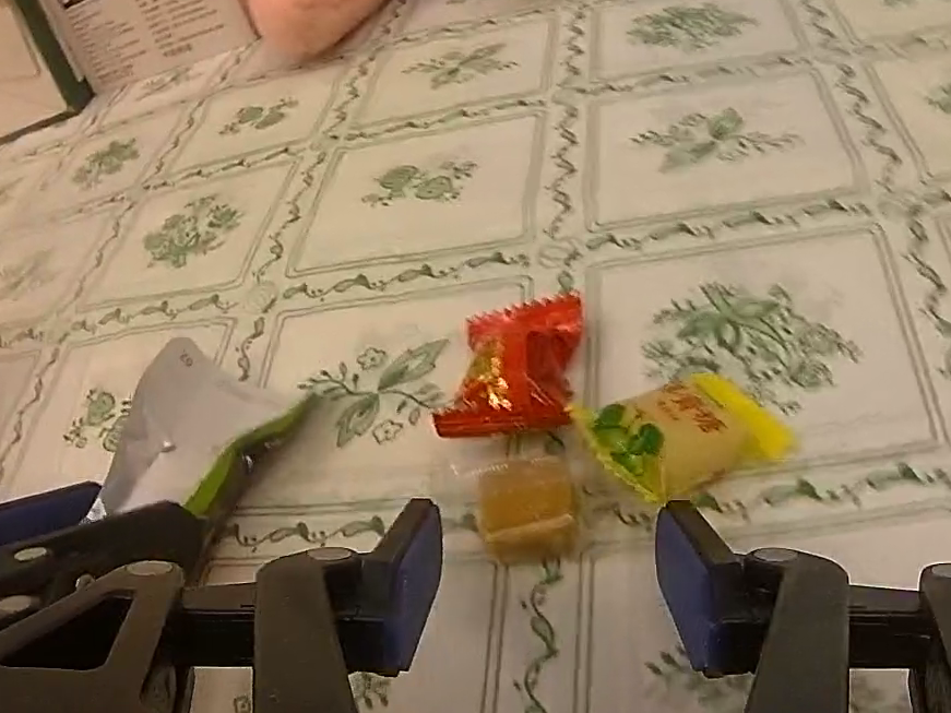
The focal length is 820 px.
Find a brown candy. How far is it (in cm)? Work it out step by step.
Pixel: (530, 509)
Edges: (476, 513), (580, 504)
Size in pixels = sqrt((580 - 476)**2 + (513 - 504)**2) = 104 px
Actual size ~ 2.3 cm
Distance from the camera = focal length * actual size / size in pixels = 820 * 2.3 / 104 = 18.1 cm
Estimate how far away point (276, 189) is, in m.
0.31
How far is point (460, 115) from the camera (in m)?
0.31
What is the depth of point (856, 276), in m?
0.21
